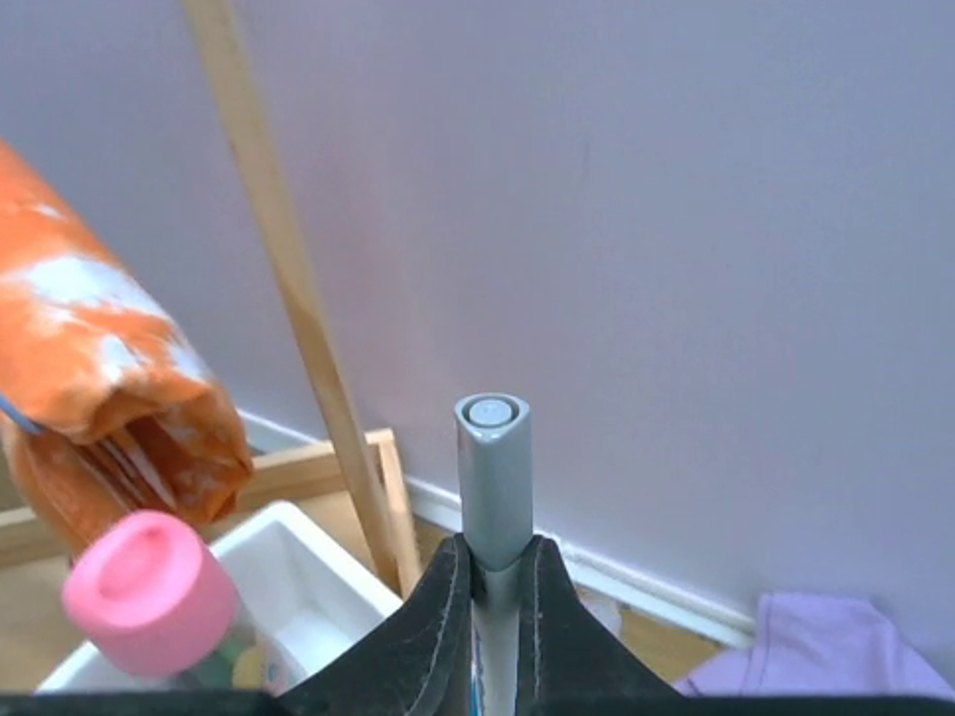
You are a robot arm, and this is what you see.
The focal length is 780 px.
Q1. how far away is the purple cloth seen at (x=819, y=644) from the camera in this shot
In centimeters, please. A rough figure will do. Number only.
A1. 52

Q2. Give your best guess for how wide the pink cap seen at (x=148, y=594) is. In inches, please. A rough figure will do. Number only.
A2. 2

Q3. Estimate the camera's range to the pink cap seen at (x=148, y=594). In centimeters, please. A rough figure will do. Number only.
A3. 22

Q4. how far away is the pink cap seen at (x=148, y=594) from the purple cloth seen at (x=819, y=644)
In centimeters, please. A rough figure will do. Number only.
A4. 43

